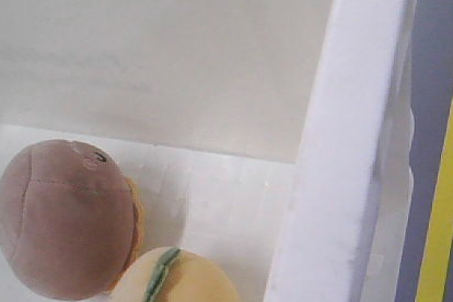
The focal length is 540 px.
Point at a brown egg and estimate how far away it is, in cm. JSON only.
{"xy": [68, 215], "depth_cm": 29.6}
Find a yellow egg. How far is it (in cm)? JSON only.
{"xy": [199, 295], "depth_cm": 27.6}
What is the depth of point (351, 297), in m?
0.096
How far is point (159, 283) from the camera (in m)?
0.277
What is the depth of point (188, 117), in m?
0.315
